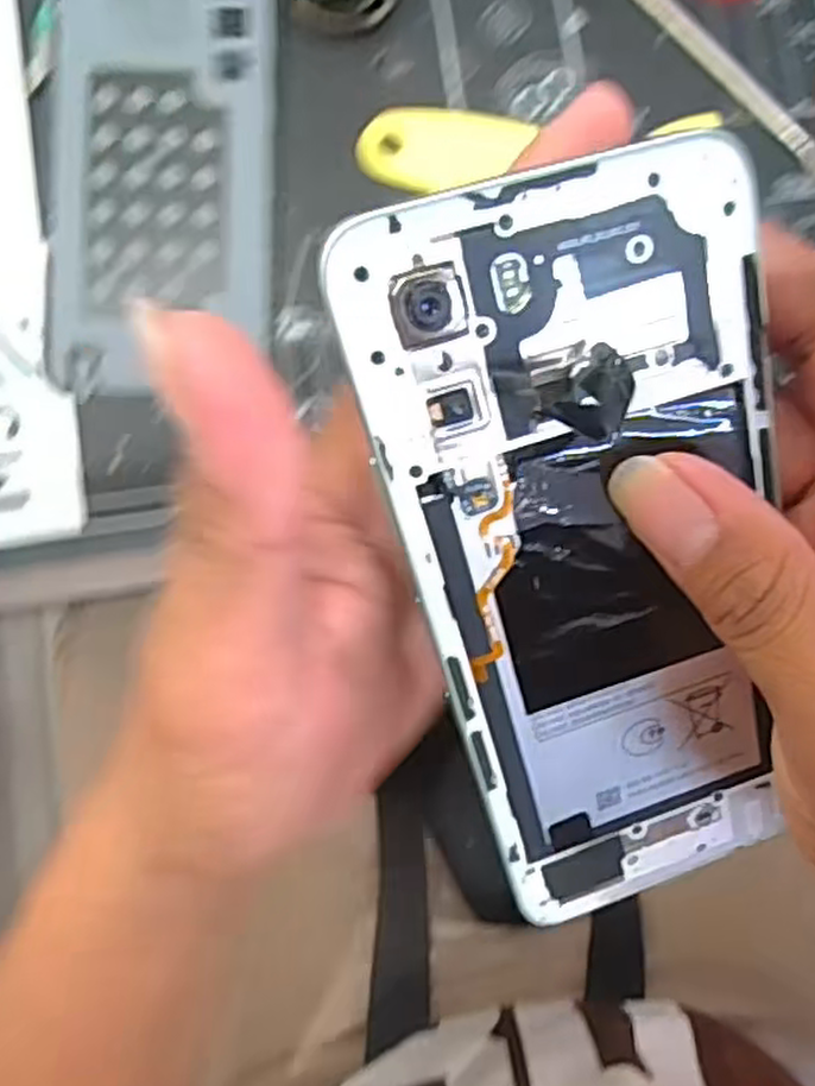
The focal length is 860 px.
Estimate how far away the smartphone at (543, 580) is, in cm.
17.3
